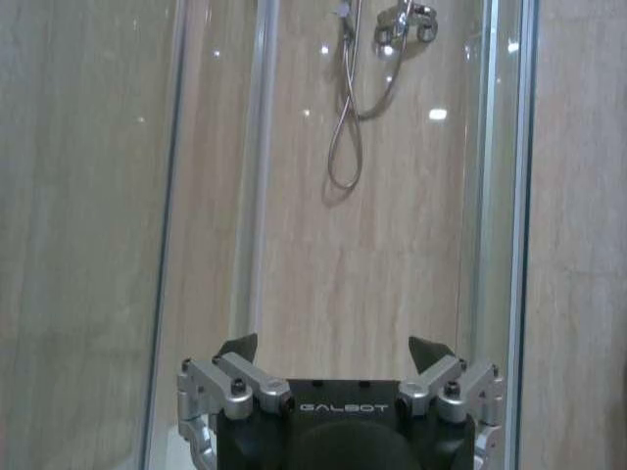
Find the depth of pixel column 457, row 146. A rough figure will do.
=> 40 inches, roughly.
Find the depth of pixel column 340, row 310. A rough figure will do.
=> 41 inches, roughly.
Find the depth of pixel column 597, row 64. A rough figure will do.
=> 37 inches, roughly.
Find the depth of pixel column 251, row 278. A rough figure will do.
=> 44 inches, roughly.
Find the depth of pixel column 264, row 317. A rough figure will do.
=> 43 inches, roughly.
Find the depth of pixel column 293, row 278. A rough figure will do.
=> 43 inches, roughly.
